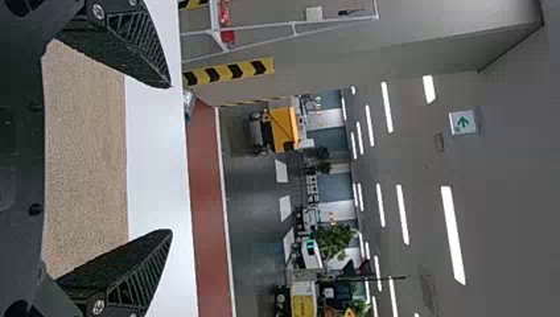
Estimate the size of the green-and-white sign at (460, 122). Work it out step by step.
Real span ≈ 22.6 cm
Opposite edges: (451, 123), (474, 121)
Span in pixels = sqrt((474 - 451)^2 + (123 - 121)^2) = 23 px
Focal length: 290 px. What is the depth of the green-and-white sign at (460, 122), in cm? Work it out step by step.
Depth = focal length * real span / span in pixels = 290 * 22.6 / 23 = 285.0 cm
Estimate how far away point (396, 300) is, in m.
7.570
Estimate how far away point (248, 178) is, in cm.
448.3
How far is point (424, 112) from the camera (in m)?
4.313
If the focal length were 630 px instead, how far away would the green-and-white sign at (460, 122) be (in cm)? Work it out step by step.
Depth = focal length * real span / span in pixels = 630 * 22.6 / 23 = 619.0 cm
